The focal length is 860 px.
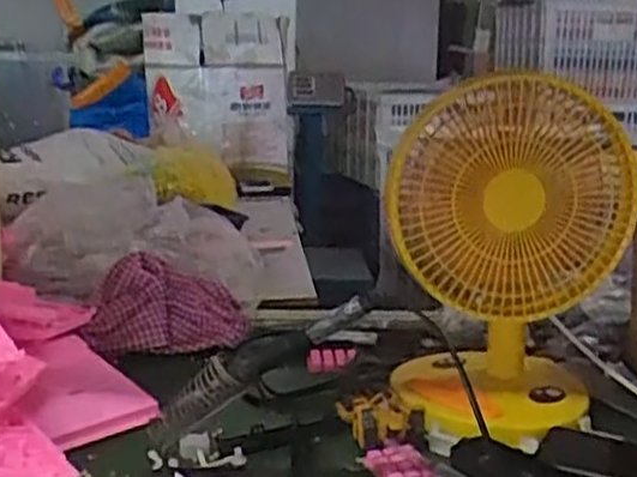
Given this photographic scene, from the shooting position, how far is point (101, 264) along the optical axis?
3.543ft

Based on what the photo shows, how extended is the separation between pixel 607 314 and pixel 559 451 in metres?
0.289

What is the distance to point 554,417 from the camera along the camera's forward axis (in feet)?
2.588

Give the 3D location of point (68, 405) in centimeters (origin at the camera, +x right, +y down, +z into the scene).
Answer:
(-22.9, 15.4, 79.1)

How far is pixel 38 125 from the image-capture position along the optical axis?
2040mm

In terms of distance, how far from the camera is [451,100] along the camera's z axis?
734mm

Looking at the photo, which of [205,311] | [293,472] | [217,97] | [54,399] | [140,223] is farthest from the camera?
[217,97]

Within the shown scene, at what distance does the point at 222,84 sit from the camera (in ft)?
6.682

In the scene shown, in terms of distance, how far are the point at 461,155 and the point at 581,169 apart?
107 millimetres

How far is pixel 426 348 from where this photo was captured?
38.90 inches

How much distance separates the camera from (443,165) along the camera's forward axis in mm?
749

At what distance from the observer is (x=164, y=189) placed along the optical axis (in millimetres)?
1551

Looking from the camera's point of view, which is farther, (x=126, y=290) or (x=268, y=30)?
(x=268, y=30)

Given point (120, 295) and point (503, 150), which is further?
point (120, 295)

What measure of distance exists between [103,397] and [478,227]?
388 mm

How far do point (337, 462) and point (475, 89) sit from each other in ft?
1.117

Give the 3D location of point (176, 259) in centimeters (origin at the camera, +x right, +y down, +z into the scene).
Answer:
(-18.5, 2.7, 112.4)

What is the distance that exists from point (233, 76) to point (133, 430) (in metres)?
1.353

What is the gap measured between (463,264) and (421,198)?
0.075 meters

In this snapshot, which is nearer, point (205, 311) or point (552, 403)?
point (552, 403)

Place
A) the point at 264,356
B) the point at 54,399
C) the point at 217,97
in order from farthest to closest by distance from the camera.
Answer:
the point at 217,97 → the point at 54,399 → the point at 264,356

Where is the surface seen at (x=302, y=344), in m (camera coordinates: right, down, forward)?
(-0.012, 0.080, 0.645)

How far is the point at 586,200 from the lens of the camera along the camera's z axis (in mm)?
754
